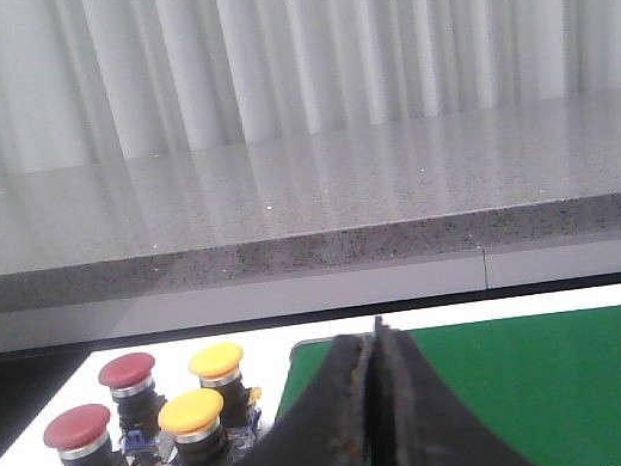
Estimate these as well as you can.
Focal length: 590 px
Query: How far is the red button located at (128, 372) from my fingertips? Answer in cm. Reply in plain English.
Result: About 34.4cm.
Query: How far would my fingertips travel in a straight line to get to the green belt? Answer in cm. Reply in plain English.
Result: The gap is 25.1cm.
Query: How far must you still advance to be level with the yellow button located at (191, 410)? Answer in cm. Reply in plain English.
Result: About 20.2cm.
Query: Which way must you shift to be aligned with the yellow button located at (191, 410): left or right? Reply in plain English.
Result: Left, I think.
